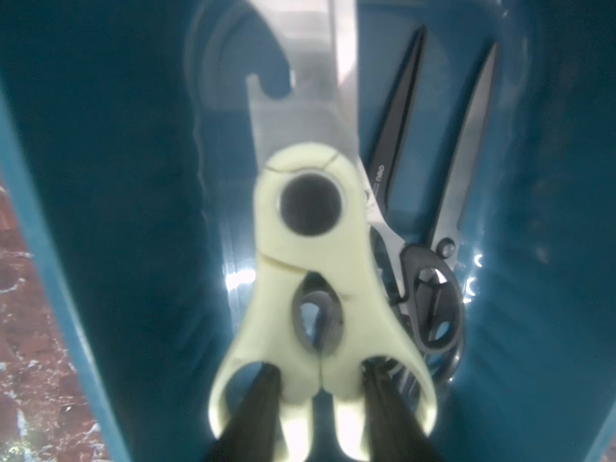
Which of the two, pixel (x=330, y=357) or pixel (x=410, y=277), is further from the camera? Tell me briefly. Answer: Farther: pixel (x=410, y=277)
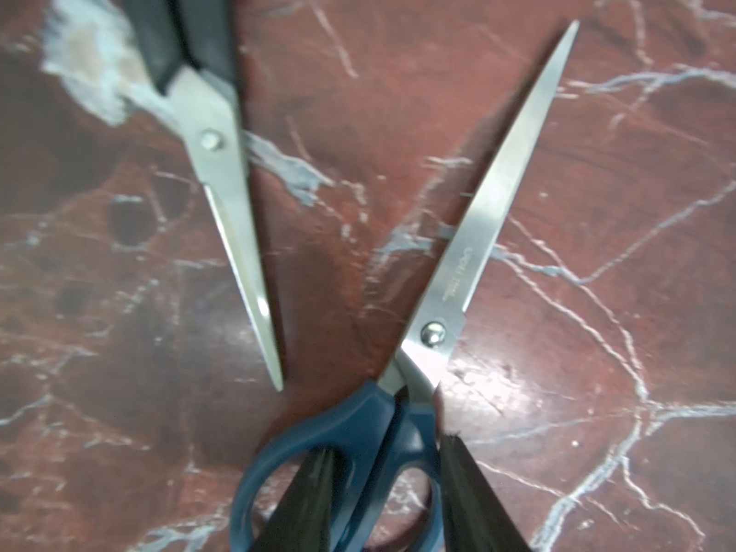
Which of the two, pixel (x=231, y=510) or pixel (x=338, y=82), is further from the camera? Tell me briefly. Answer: Farther: pixel (x=231, y=510)
